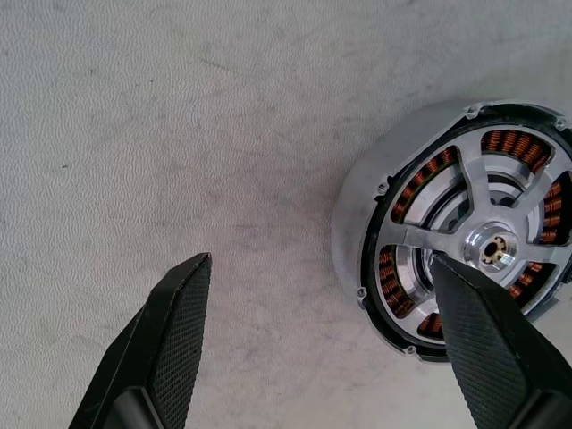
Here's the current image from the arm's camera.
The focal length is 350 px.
Input: Could you estimate how far pixel [177, 385] is from the camera?
Output: 7.2 cm.
Input: Could you estimate how far pixel [382, 317] is from the camera?
Output: 12.9 cm.
Input: Could you estimate how far the spoked rotor at [477, 241] is from the camera?
Output: 12.1 cm.
